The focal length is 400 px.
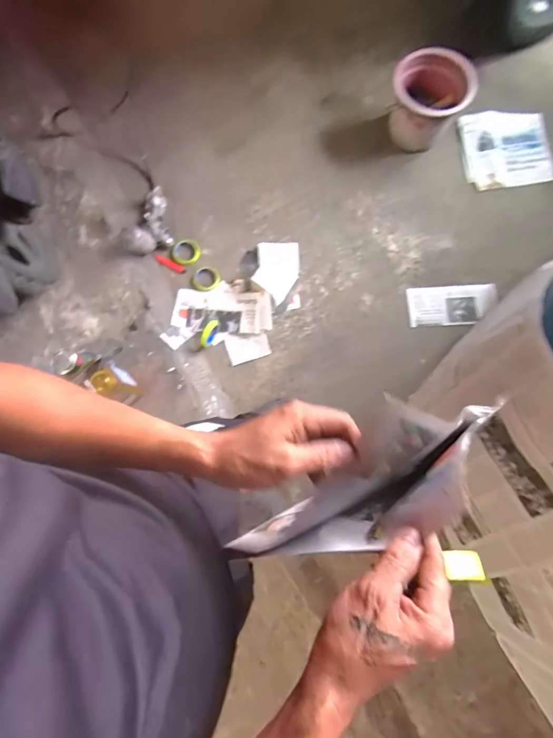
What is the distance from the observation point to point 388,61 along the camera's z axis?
70.79 inches

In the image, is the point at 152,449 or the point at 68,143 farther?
the point at 68,143

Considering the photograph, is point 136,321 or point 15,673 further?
point 136,321

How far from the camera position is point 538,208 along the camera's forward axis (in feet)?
4.89

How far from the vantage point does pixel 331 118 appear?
156.4 centimetres

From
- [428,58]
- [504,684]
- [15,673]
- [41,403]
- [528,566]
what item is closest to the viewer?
[15,673]

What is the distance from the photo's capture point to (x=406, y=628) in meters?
0.27

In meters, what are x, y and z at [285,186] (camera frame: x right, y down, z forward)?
(0.033, -0.684, 1.512)

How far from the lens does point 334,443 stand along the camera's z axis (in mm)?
351

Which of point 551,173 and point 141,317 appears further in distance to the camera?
point 551,173

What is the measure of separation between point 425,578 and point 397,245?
1370 mm

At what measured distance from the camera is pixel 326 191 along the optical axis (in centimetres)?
151.6

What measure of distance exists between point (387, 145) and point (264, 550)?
1619 millimetres

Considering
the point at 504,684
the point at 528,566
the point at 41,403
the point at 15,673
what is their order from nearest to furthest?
the point at 15,673 → the point at 41,403 → the point at 528,566 → the point at 504,684

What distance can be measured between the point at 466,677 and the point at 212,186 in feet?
6.00

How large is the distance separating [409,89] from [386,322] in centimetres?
87.3

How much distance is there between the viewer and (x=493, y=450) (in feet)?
2.22

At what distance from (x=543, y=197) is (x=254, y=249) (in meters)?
1.10

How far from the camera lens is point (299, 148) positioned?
5.132ft

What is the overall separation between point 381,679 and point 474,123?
1926 mm

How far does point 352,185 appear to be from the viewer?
60.44 inches

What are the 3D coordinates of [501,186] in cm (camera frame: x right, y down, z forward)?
(87.7, -71.0, 157.1)

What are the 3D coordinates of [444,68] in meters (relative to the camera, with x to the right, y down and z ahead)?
(0.605, -1.082, 1.452)
